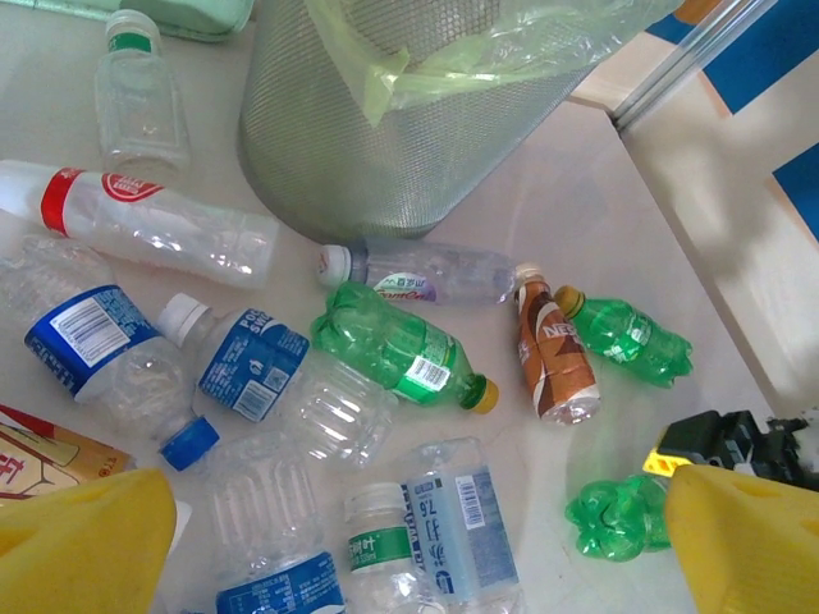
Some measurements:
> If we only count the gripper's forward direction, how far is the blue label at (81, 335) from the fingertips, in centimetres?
17
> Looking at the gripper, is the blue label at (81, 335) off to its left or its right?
left
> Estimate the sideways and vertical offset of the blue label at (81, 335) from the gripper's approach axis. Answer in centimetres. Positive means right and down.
[-18, 6]
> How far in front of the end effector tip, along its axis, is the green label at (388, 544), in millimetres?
145
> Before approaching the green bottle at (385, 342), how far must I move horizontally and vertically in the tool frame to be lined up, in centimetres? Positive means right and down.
[-2, 11]
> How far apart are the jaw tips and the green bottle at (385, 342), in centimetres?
27
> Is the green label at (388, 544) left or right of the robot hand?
left
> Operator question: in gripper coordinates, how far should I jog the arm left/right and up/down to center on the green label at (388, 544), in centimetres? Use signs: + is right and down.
[-2, 19]
